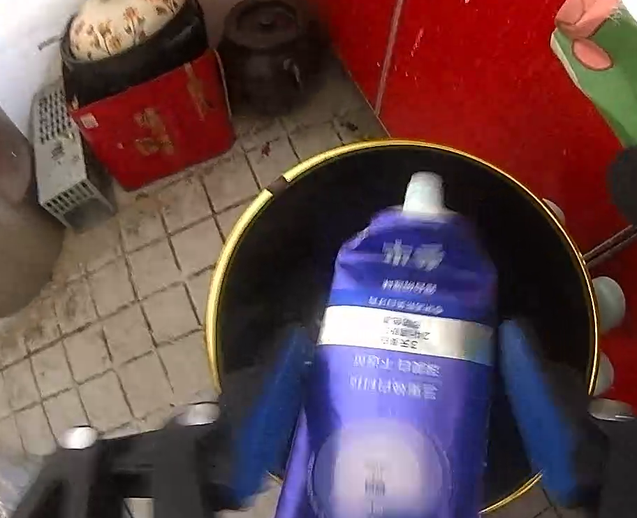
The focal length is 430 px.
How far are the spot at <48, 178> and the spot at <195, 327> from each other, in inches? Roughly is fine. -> 15 in
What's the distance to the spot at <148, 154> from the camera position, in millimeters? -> 730 mm
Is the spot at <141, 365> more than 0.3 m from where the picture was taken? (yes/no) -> yes
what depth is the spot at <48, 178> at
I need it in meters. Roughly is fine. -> 0.66 m
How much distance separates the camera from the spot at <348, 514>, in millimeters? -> 95 mm
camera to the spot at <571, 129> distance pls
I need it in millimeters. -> 306 mm
